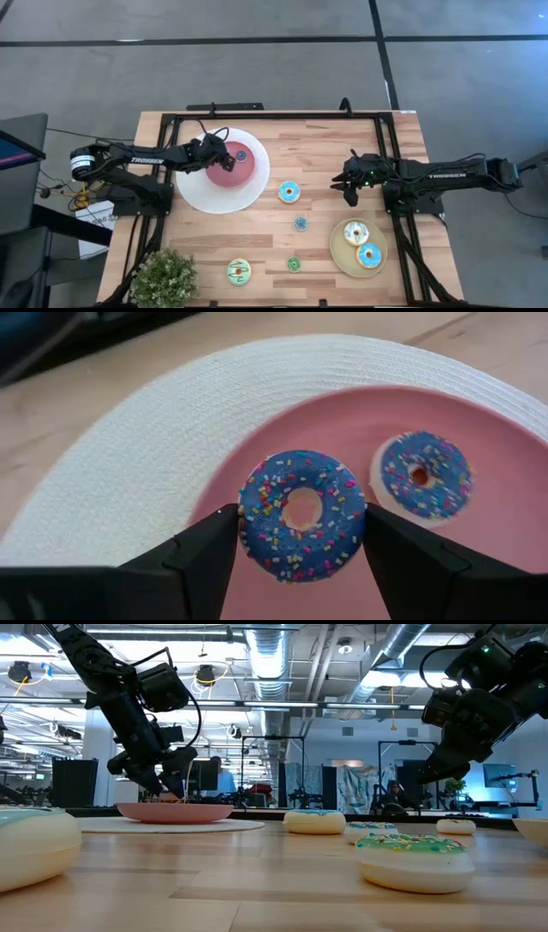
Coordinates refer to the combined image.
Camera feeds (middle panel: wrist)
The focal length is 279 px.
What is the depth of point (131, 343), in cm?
20.2
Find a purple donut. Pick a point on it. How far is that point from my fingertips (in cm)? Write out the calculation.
Where the fingertips would meet: at (301, 517), depth: about 11.0 cm
Purple donut: at (301, 513), depth: about 10.0 cm
Forward = object depth - fingertip depth = 10.0 - 11.0 = -1.0 cm
Right of the fingertips: about -0.1 cm
Down from the fingertips: about -0.3 cm
Distance = sqrt(forward^2 + right^2 + down^2) = sqrt((-1.0)^2 + (-0.1)^2 + (-0.3)^2) = 1.0 cm
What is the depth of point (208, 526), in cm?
8.2
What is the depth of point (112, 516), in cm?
15.6
